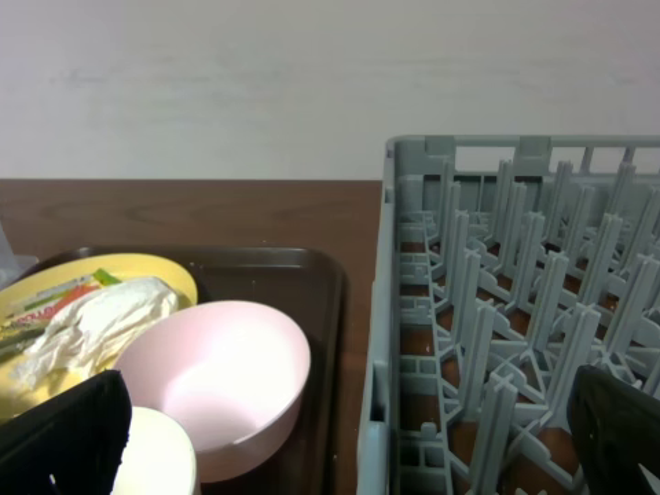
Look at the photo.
(1) need to line the fingers up with the round pale pink-white bowl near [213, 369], which way, left or right? Reply in plain English.
Solution: To bring the tool in line with the round pale pink-white bowl, nudge it left.
(2) how far is the yellow plate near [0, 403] away from the gripper tips
Reply in plain English.
Solution: Measured from the fingertips, the yellow plate is 30.6 cm away.
(3) Robot, how far forward along the gripper's axis is the round pale pink-white bowl from your fingertips? Reply in plain English.
Solution: The round pale pink-white bowl lies ahead of the gripper tips, along the gripper axis, by 16.6 cm.
(4) Hey, is the black tray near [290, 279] within 50 cm of your fingertips right now? True or false?
Solution: true
